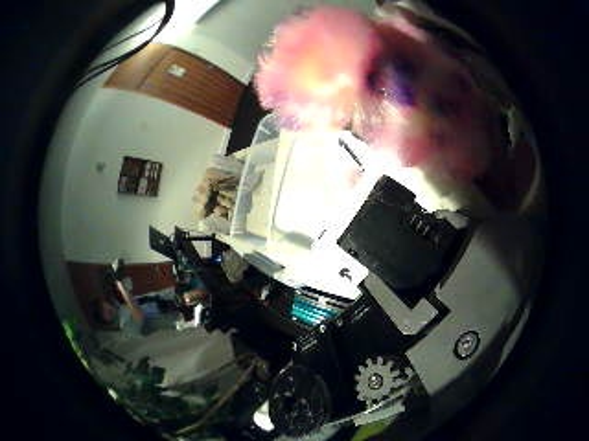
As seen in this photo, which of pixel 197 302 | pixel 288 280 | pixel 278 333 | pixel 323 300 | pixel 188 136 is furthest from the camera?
pixel 188 136

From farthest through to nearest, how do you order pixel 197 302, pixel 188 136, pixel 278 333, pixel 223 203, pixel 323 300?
pixel 188 136, pixel 278 333, pixel 223 203, pixel 197 302, pixel 323 300

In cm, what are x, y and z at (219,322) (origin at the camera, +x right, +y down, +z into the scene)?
(-53.6, 79.1, 78.6)

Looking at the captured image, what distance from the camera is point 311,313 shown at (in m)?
0.485

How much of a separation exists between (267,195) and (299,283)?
34.1 centimetres

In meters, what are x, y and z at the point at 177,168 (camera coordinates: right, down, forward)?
(-1.949, -0.831, 1.839)

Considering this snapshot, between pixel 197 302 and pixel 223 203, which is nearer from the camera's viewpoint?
pixel 197 302

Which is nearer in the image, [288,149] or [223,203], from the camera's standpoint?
[288,149]

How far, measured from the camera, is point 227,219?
3.246 ft

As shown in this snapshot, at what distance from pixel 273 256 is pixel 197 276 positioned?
0.718 m

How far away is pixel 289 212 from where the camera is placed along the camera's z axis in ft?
1.495

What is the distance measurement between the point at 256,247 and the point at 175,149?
256.6cm

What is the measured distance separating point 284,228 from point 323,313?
365mm

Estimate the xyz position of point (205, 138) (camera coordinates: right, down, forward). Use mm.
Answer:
(-1628, -1468, 2097)

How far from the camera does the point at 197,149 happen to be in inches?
80.66

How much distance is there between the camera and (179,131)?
167.8 cm

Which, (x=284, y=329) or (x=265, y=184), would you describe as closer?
(x=265, y=184)

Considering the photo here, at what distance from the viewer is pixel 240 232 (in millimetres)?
450

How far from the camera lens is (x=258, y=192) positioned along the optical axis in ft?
1.570

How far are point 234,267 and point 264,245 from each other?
1090 millimetres

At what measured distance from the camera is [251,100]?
220.0 cm

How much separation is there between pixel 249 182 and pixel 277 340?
165.9 centimetres

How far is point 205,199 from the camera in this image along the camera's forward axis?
2.850 ft
